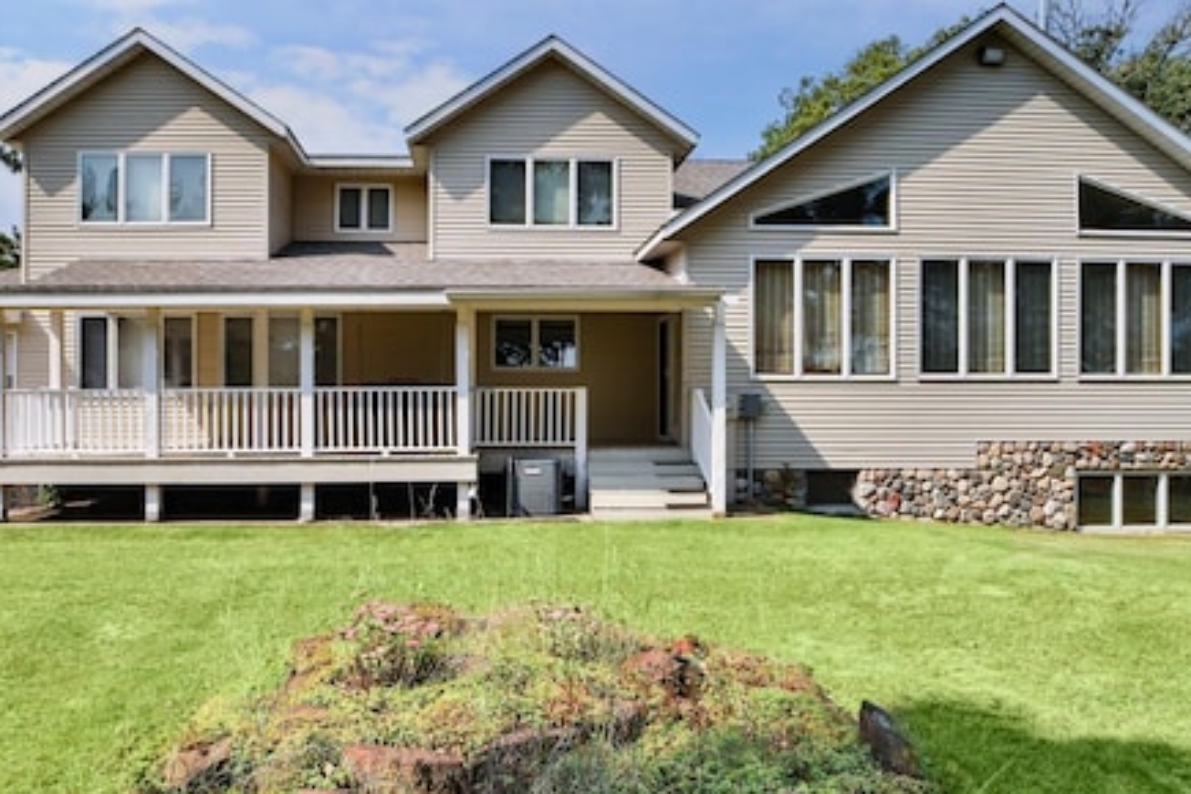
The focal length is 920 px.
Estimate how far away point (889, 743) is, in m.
4.26
